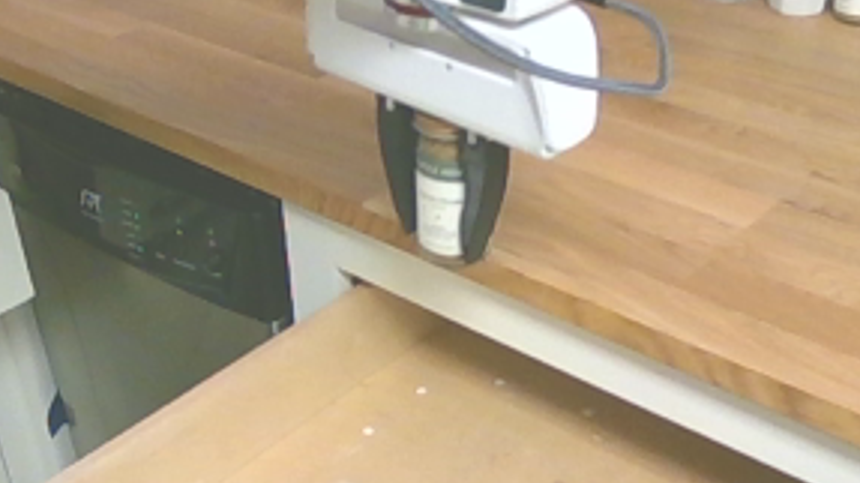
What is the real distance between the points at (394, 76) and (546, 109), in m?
0.12
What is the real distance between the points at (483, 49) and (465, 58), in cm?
1.6
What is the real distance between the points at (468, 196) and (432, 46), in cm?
9.2
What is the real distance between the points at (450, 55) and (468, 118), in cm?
3.6
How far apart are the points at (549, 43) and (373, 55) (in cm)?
13.3
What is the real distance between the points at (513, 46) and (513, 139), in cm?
5.8
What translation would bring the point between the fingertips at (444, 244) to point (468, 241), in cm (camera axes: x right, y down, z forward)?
1.4, -0.1, -3.6
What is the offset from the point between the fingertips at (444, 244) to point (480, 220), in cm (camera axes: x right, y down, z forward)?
2.2, -1.4, -4.0
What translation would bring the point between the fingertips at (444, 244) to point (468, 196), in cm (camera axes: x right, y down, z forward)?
1.4, -2.7, -5.3
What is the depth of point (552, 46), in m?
0.59
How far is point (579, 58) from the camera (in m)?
0.60
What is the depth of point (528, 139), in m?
0.62
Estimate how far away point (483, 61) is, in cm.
62.3
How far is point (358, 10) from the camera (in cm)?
67.8
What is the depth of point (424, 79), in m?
0.66
